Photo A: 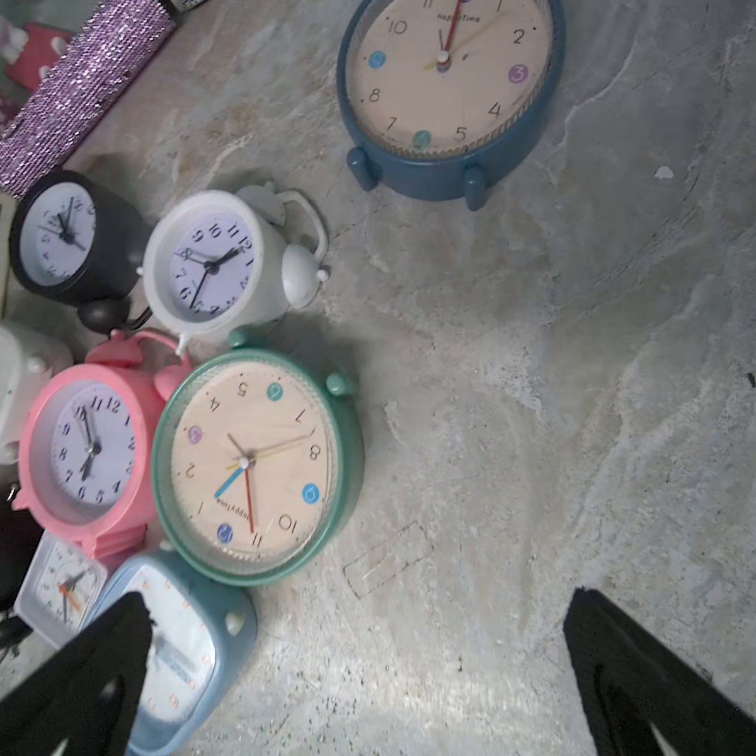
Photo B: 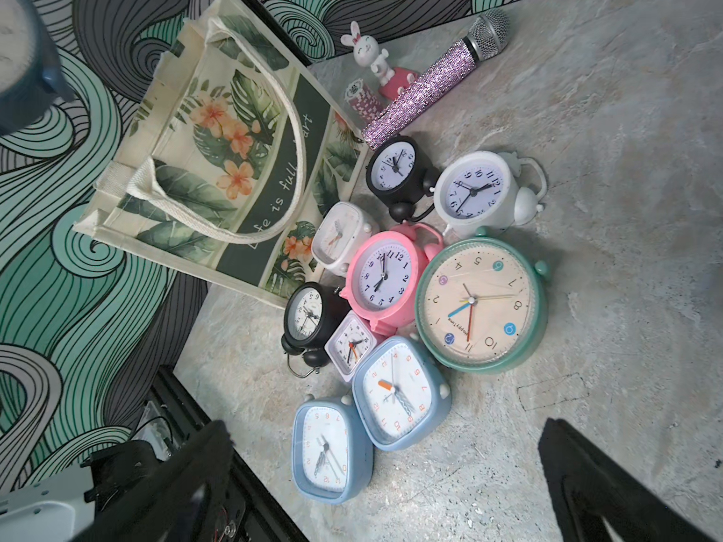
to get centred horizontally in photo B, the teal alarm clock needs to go left.
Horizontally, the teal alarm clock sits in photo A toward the left.
